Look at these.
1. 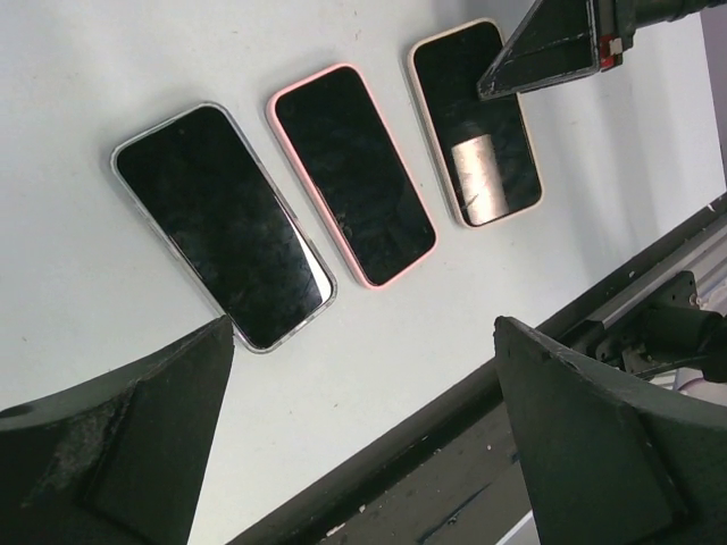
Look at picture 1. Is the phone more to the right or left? left
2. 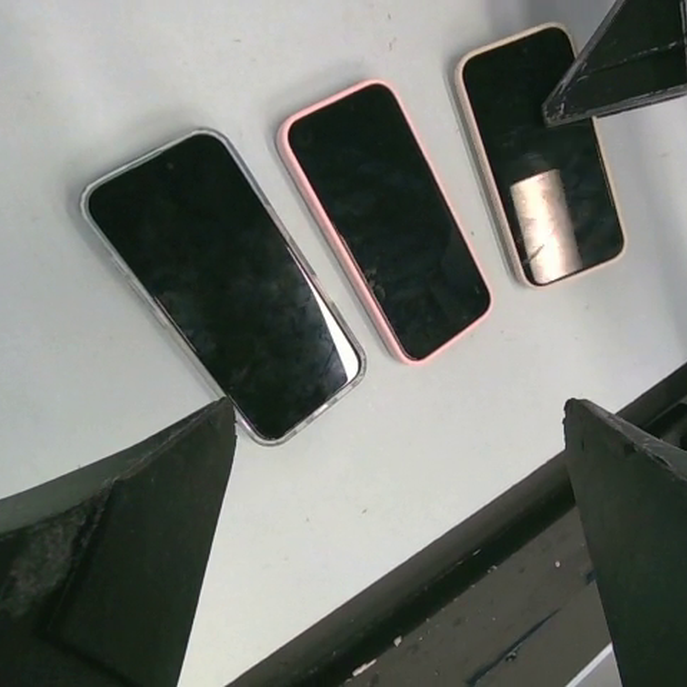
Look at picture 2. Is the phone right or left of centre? left
